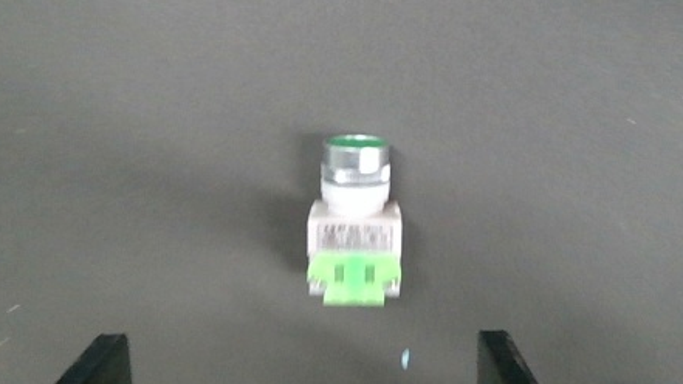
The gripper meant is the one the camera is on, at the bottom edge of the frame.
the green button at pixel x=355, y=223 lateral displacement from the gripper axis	1.5 cm right
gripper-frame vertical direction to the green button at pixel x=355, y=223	up
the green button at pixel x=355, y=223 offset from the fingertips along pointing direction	7.1 cm
